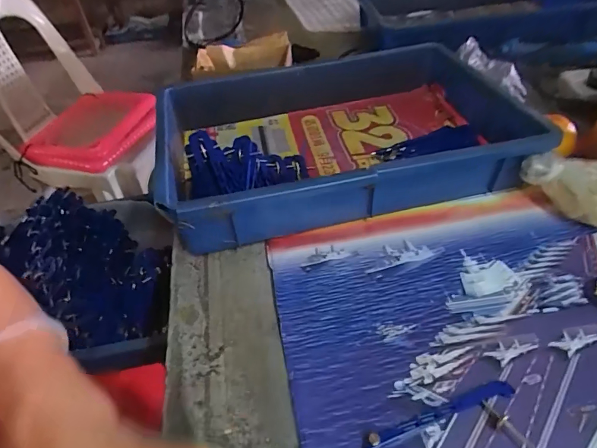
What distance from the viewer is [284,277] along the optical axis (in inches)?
15.79

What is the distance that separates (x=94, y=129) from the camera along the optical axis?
128.2cm

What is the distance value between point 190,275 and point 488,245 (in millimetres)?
309

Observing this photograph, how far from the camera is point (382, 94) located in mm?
642

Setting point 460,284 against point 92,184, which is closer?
point 460,284

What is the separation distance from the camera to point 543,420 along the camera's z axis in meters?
0.291

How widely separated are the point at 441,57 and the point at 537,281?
0.374 metres

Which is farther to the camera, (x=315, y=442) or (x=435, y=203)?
(x=435, y=203)

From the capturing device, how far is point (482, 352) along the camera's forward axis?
1.095 feet

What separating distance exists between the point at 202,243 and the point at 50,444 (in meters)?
0.223

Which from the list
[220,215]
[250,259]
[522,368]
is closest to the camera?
[522,368]

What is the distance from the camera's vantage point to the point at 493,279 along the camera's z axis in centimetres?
38.6

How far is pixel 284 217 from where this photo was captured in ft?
1.342

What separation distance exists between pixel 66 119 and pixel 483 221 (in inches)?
52.22

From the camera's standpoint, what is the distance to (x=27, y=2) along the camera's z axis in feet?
3.778

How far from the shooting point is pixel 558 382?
31.1 centimetres

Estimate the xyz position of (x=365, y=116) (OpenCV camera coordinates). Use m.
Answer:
(0.102, -0.164, 0.615)

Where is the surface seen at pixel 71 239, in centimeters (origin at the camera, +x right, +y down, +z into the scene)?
(-32.7, 2.3, 57.9)

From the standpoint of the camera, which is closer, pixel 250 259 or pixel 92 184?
pixel 250 259

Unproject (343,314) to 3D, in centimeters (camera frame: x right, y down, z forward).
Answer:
(4.1, 8.3, 36.8)

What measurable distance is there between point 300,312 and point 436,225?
0.184m

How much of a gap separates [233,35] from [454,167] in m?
0.737

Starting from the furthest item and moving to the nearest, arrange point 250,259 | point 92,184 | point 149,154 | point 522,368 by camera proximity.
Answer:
1. point 149,154
2. point 92,184
3. point 250,259
4. point 522,368
